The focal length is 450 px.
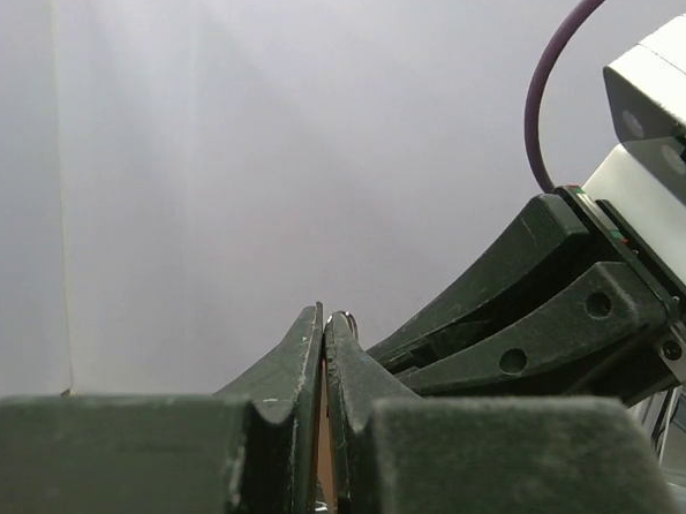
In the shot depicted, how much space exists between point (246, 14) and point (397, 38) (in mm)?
223

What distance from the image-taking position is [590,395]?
16.9cm

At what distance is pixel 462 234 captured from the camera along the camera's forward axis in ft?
2.30

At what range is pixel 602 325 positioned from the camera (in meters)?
0.14

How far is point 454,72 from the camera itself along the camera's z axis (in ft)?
2.11

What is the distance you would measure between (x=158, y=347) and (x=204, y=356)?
0.297 feet

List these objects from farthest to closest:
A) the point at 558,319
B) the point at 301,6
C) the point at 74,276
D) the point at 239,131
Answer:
1. the point at 74,276
2. the point at 239,131
3. the point at 301,6
4. the point at 558,319

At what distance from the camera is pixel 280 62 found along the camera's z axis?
66.7 centimetres

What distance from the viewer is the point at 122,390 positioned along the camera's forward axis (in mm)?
855

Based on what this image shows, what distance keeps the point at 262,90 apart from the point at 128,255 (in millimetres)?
369

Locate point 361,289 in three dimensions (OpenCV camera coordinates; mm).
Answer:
(30, 54, 742)

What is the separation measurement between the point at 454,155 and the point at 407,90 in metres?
0.12

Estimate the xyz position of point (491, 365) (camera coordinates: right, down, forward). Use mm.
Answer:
(51, 38, 157)

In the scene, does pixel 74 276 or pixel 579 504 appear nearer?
pixel 579 504

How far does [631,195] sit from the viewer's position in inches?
6.25

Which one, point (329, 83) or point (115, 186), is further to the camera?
point (115, 186)

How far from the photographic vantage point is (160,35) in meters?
0.68

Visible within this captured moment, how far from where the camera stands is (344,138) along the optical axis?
68.4 centimetres

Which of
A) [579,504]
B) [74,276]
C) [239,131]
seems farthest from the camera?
[74,276]

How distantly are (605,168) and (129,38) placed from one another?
2.416ft

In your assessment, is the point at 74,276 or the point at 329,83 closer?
the point at 329,83

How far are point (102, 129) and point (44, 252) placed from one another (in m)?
0.23

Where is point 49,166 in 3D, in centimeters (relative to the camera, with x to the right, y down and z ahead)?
(-48.8, -15.1, 73.0)
